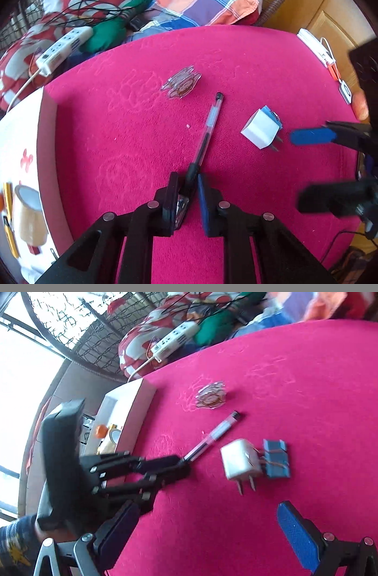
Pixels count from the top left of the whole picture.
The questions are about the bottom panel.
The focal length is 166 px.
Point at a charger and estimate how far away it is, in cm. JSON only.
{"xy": [242, 461], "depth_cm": 13.0}
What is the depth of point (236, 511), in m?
0.152
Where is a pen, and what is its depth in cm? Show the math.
Location: (212, 436)
Endpoints: (186, 461), (239, 412)
Size in pixels = sqrt((239 - 186)**2 + (461 - 412)**2) = 72 px
True size ~ 8.6 cm
Depth = focal length * true size / size in pixels = 166 * 8.6 / 72 = 19.8 cm
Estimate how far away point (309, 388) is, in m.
0.140
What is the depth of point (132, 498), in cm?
13.8
